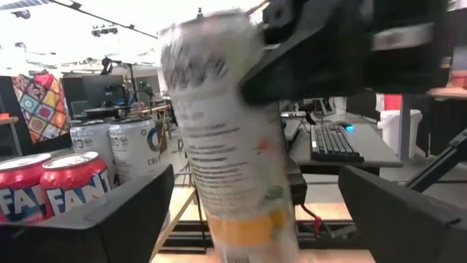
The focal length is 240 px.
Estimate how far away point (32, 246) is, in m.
0.040
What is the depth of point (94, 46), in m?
4.721
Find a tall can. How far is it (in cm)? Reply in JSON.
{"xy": [230, 131], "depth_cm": 12.2}
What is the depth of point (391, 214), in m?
0.075
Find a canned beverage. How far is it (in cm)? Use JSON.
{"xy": [75, 183], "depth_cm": 24.5}
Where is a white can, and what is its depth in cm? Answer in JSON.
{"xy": [132, 131], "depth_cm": 28.9}
